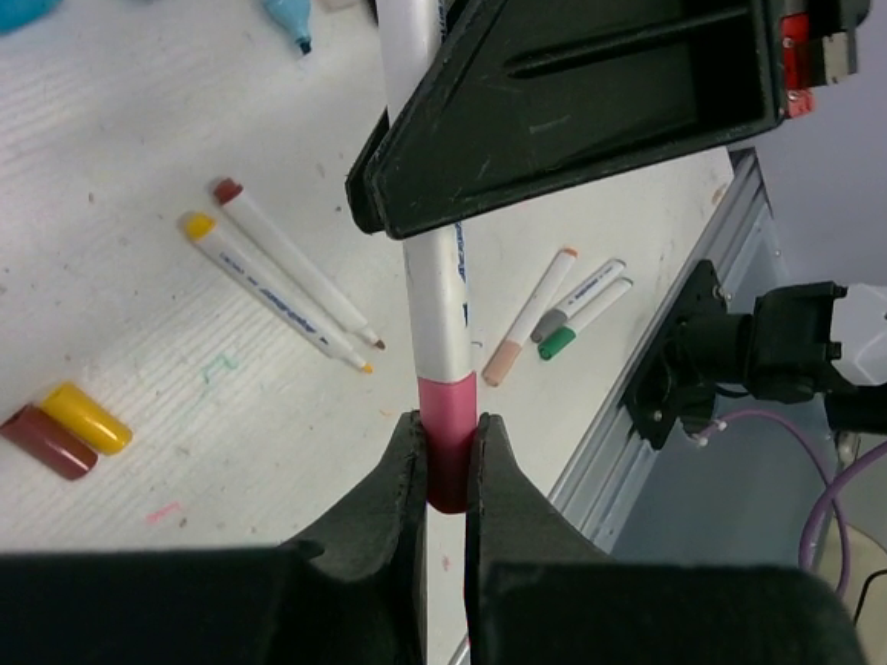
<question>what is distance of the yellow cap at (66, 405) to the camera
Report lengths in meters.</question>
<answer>0.210 m</answer>
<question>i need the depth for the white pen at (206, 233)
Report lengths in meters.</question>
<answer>0.245 m</answer>
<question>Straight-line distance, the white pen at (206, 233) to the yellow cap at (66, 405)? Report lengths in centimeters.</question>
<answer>8.2 cm</answer>
